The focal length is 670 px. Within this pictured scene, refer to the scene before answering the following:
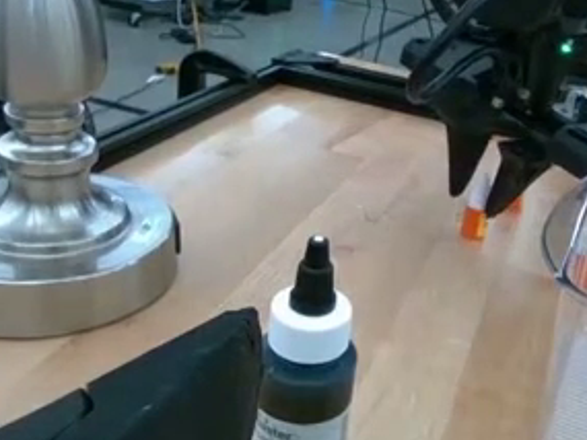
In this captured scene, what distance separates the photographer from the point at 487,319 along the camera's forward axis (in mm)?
388

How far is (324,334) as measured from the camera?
0.222m

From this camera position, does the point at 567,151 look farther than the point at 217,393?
Yes

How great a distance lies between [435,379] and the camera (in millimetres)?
340

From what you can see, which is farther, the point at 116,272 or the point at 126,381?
the point at 116,272

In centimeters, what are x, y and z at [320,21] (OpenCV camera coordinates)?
(17.8, -122.3, 412.2)

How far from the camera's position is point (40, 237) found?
0.367m

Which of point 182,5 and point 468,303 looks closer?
point 468,303

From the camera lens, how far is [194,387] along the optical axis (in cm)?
8.5

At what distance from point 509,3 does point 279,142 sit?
1.027 feet

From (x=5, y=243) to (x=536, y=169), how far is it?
31.0 centimetres

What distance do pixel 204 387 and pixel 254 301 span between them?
0.309 m

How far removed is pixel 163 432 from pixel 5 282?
29.4 centimetres

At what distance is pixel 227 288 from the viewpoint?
405mm

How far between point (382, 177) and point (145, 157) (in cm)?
19.0

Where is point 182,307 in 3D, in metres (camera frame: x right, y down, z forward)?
(-0.058, 0.048, 0.386)

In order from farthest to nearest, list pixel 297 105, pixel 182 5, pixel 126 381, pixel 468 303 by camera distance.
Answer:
1. pixel 182 5
2. pixel 297 105
3. pixel 468 303
4. pixel 126 381

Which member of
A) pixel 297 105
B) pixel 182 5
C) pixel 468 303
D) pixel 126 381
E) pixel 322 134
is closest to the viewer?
pixel 126 381

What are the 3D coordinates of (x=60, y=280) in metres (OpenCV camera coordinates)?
(-0.110, 0.029, 0.353)

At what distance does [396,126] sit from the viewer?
680 mm

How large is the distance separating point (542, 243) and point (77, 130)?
0.321 metres

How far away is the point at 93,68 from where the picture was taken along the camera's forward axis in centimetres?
34.9

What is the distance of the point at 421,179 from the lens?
567 mm
